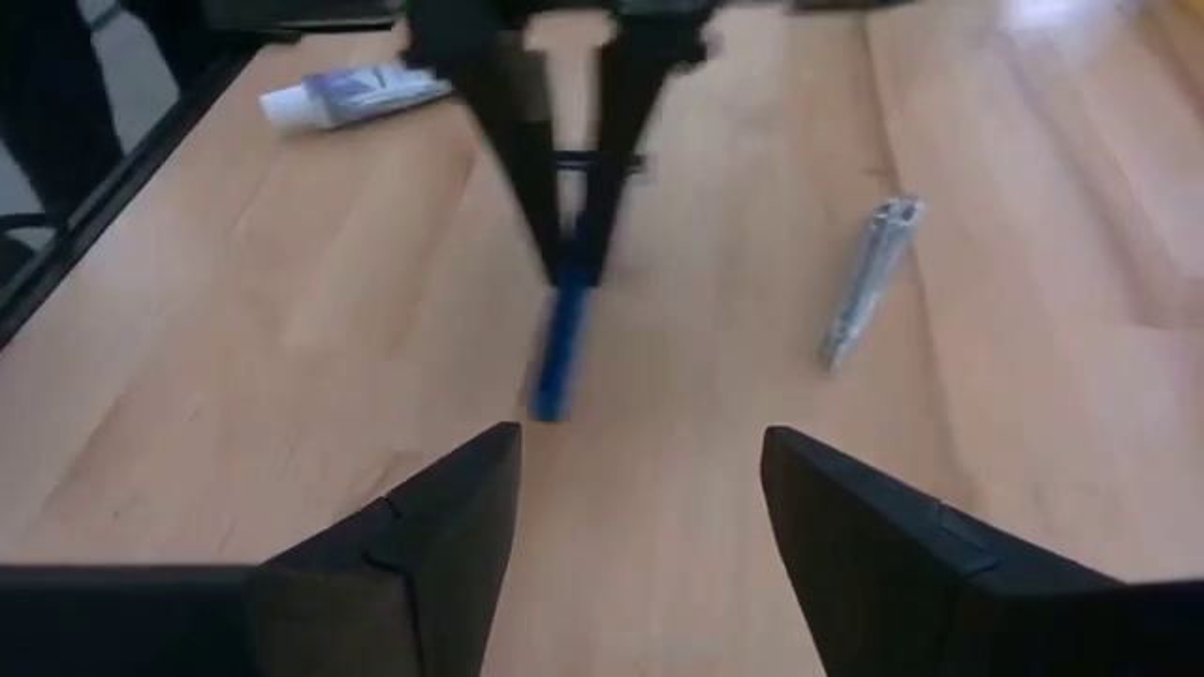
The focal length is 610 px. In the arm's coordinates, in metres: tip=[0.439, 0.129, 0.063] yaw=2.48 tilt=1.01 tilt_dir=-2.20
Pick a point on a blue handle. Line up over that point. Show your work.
Blue handle: at (561, 348)
Going straight down, the gripper lands at: (648, 569)
Gap right in the picture ≈ -0.022 m
Gap up in the picture ≈ 0.051 m
Picture right, in the arm's axes = (cos(yaw), sin(yaw)) = (cos(2.48), sin(2.48)) = (-0.789, 0.614)
Picture up, in the arm's axes = (-sin(yaw), cos(yaw)) = (-0.614, -0.789)
Move = gap right * picture right + gap up * picture up = -0.022 * (-0.789, 0.614) + 0.051 * (-0.614, -0.789) = (-0.014, -0.054) m
New position = tip + move = (0.439, 0.129) + (-0.014, -0.054) = (0.425, 0.075) m
Distance to move = sqrt((-0.014)^2 + (-0.054)^2) = 0.056 m
Lined up already (within 0.02 m)? 0.056 >= 0.02, so no
